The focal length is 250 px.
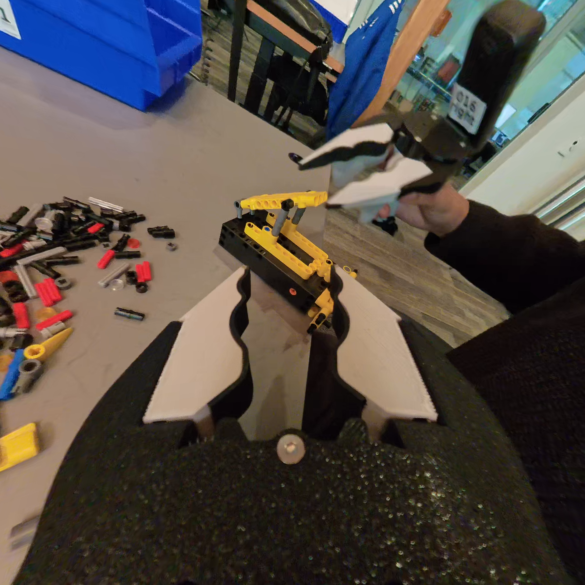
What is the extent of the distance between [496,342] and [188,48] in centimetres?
51.9

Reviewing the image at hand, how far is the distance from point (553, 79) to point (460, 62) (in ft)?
5.009

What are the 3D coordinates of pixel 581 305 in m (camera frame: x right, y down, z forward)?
(0.230, 0.010, 0.196)

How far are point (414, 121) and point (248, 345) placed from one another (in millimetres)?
270

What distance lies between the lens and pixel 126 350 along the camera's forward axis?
149 millimetres

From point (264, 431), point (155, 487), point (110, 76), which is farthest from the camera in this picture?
point (110, 76)

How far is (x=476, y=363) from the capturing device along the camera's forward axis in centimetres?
22.8

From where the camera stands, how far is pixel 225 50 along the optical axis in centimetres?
290.1

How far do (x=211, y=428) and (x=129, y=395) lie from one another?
2.4 cm

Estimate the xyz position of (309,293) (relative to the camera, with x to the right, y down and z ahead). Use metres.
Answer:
(0.014, 0.001, 0.202)

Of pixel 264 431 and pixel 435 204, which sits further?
pixel 435 204

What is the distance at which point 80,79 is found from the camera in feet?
0.888

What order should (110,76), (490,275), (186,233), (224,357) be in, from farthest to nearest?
1. (490,275)
2. (110,76)
3. (186,233)
4. (224,357)

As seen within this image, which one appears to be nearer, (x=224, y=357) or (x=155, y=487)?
(x=155, y=487)

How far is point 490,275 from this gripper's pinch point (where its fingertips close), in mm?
313

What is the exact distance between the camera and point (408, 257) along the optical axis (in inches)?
80.77

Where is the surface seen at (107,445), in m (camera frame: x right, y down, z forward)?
(-0.042, 0.035, 0.056)

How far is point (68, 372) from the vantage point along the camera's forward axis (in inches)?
5.19

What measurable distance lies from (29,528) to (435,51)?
640.7 cm

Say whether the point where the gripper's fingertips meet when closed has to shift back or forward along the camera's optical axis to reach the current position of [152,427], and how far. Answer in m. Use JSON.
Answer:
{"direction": "back", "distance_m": 0.093}

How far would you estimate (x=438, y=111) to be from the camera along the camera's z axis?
421.7 centimetres

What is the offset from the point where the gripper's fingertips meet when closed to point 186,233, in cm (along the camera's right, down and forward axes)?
(-9.5, -3.8, 6.8)

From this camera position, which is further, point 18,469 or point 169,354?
point 18,469

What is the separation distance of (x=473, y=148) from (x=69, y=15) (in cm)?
40.6

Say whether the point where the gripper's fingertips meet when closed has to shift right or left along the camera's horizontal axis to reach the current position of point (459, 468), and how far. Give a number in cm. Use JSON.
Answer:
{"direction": "right", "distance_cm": 3.6}

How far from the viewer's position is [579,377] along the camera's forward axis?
151 millimetres

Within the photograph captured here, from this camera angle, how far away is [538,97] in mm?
3357
